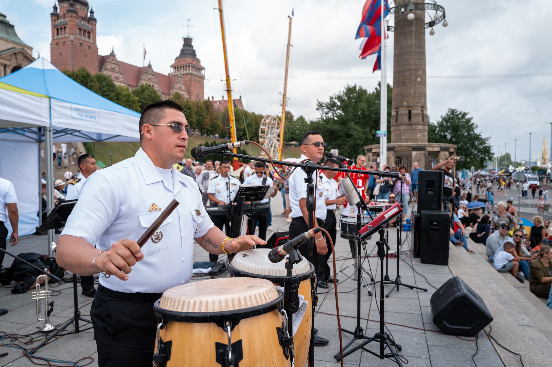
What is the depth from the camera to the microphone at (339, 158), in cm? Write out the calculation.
Edge pixels: (326, 153), (352, 163)
Physical size across the view ~ 26.7 cm
Apparent size = sqrt((352 - 326)**2 + (163 - 153)**2) = 28 px
Focal length ~ 350 px
Distance from the camera = focal length * physical size / apparent size = 350 * 26.7 / 28 = 333.8 cm
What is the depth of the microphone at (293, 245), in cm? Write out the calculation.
Edge pixels: (268, 256), (321, 228)
Physical size across the view ~ 32.7 cm
Apparent size = sqrt((321 - 268)**2 + (256 - 228)**2) = 60 px
Distance from the camera = focal length * physical size / apparent size = 350 * 32.7 / 60 = 190.8 cm
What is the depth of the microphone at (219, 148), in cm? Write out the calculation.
Edge pixels: (191, 151), (248, 144)
Physical size across the view ~ 40.3 cm
Apparent size = sqrt((248 - 191)**2 + (151 - 144)**2) = 57 px
Distance from the camera = focal length * physical size / apparent size = 350 * 40.3 / 57 = 247.5 cm
